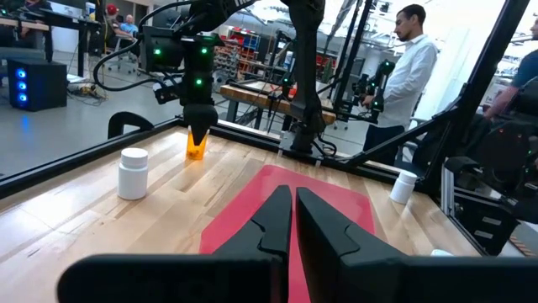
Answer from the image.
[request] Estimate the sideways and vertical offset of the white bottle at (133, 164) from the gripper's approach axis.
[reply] 0.210 metres to the left, then 0.092 metres down.
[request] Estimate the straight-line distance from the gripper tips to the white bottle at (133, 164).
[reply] 0.350 metres.
